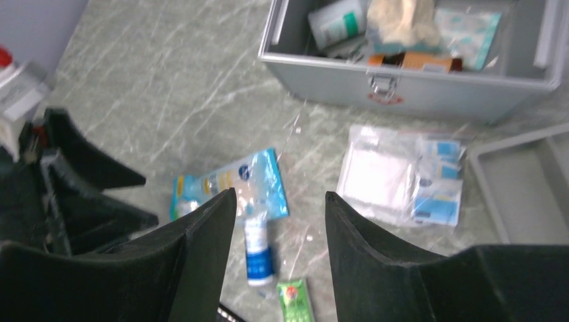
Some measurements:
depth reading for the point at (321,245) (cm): 36.5
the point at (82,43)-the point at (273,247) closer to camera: point at (273,247)
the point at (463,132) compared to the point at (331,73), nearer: point at (331,73)
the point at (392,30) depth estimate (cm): 32.8
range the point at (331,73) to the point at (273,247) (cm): 23.1
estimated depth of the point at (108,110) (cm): 50.8
